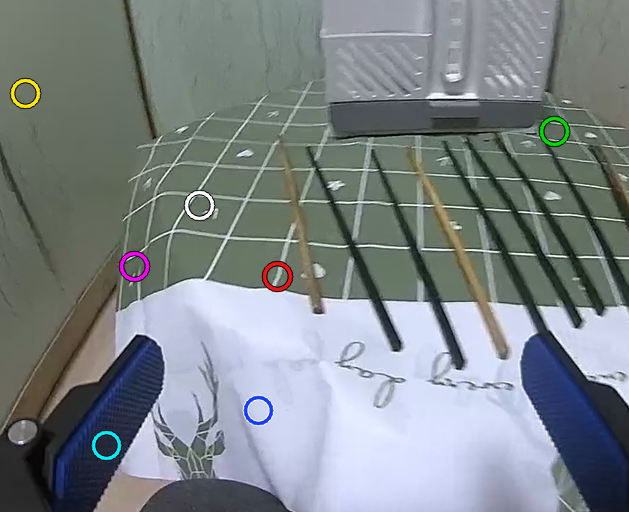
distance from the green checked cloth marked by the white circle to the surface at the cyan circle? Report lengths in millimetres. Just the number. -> 299
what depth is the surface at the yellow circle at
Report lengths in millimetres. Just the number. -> 578
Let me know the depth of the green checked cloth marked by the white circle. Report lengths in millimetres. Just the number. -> 362
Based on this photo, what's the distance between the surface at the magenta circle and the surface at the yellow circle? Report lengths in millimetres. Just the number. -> 483
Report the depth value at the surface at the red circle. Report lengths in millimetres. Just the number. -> 296
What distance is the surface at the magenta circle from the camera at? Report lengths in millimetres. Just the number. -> 363
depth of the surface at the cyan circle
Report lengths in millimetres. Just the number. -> 80
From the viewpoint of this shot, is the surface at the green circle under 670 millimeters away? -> Yes
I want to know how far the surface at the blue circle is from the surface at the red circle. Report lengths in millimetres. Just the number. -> 96
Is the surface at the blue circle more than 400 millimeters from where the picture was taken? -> No
